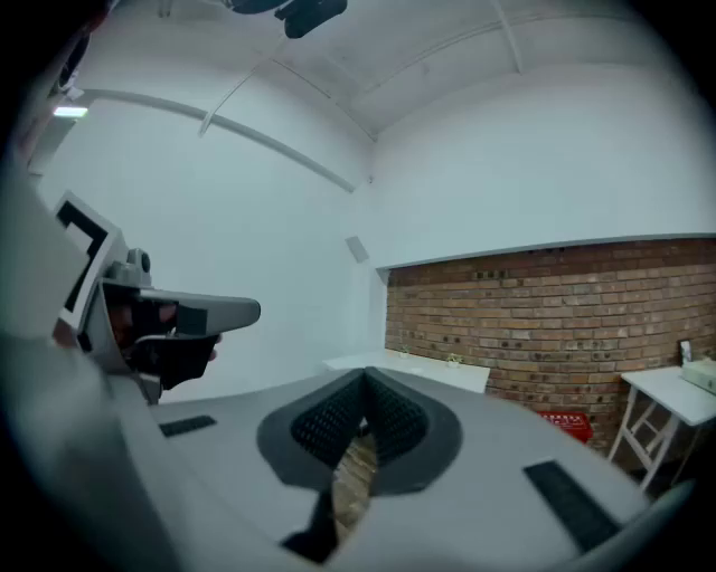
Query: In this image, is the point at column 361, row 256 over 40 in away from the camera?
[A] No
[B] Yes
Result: B
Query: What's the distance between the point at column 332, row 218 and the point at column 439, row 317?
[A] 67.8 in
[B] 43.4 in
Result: B
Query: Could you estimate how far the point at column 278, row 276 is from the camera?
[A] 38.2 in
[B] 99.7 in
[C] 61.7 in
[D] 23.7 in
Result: A
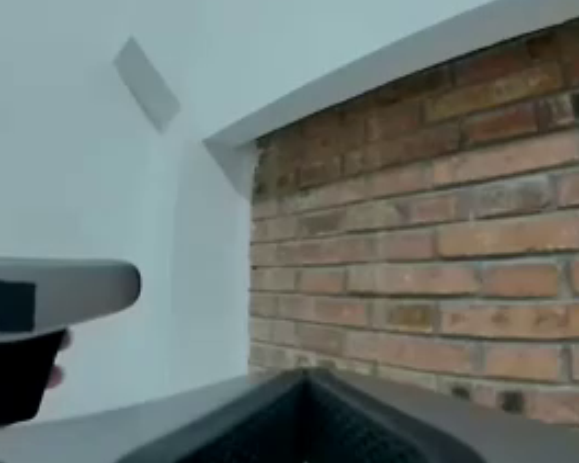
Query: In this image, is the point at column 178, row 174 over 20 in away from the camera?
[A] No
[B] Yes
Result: B
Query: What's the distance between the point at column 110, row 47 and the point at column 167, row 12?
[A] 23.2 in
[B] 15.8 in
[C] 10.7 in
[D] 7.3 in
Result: D
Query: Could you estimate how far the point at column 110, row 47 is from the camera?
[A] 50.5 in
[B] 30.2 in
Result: B
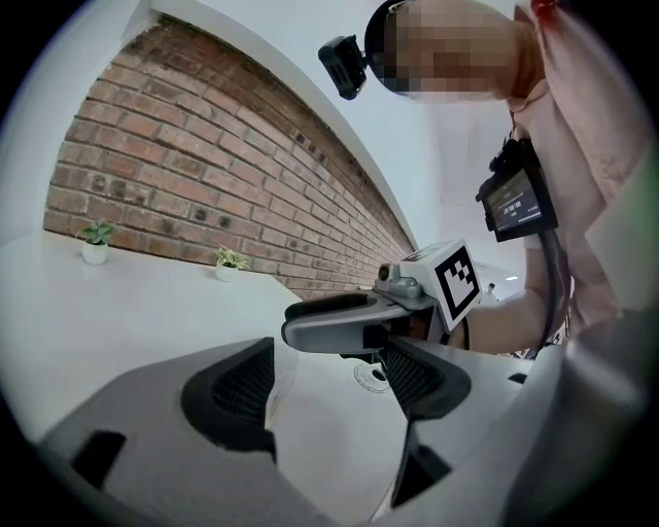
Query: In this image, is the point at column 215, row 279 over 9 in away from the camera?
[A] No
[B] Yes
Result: B
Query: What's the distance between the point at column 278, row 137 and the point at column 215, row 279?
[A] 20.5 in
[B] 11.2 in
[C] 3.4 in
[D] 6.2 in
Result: A
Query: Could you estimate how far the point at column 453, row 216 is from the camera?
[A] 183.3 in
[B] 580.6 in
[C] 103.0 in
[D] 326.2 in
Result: C
